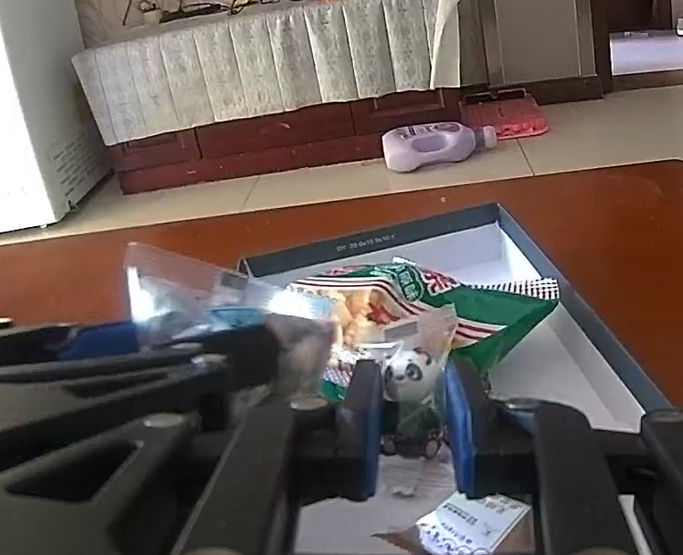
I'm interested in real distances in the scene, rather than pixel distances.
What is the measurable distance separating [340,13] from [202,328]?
5.829 ft

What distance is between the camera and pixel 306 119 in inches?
79.33

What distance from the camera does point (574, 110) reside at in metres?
2.163

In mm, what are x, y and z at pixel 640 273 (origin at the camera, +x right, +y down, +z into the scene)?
(187, 0, 388)

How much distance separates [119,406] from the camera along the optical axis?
0.417ft

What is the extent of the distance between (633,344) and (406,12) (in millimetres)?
1658

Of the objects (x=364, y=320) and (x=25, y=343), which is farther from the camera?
(x=364, y=320)

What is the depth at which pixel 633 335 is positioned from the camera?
338mm

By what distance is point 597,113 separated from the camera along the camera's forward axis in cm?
209.2

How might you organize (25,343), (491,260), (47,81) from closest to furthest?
(25,343), (491,260), (47,81)

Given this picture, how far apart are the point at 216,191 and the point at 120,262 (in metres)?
1.524

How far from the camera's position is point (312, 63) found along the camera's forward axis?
1.901 metres

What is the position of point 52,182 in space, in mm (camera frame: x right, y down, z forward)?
(-950, -287, 2006)

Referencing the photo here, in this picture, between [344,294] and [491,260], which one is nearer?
[344,294]

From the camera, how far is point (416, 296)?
29.4cm

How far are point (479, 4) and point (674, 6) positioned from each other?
178.1cm

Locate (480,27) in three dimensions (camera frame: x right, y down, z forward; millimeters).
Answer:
(477, -872, 2164)

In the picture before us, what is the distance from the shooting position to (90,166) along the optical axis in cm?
225.8

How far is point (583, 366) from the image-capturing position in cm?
31.1

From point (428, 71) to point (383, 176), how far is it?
339mm

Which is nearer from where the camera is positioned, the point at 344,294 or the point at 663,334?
the point at 344,294

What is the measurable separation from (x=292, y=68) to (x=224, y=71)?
0.214m

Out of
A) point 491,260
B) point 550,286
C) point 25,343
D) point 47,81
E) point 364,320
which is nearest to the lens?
point 25,343
